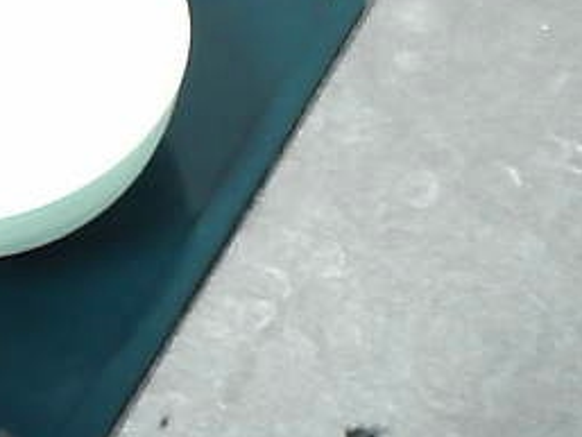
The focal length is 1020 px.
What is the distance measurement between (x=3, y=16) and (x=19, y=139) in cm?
4.3

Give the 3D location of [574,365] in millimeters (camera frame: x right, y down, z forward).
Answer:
(84, 44, 320)

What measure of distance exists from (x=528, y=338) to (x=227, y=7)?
0.16 metres

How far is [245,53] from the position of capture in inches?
14.74

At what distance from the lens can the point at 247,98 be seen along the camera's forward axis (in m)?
0.36

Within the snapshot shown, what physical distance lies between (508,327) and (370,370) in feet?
0.15

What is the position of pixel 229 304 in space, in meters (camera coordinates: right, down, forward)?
(-0.019, 0.027, 0.323)

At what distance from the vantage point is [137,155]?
28.3cm

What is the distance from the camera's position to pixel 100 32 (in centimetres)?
33.2

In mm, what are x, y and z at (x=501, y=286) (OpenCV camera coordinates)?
(66, 21, 333)

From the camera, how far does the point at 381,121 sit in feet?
1.20

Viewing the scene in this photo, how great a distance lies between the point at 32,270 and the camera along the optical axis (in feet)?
1.05

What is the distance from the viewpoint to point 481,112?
1.217 feet

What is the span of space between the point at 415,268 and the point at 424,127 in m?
0.06

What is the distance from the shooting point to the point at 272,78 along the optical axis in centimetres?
36.9

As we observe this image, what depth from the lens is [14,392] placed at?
0.30 metres

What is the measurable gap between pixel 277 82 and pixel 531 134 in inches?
3.52
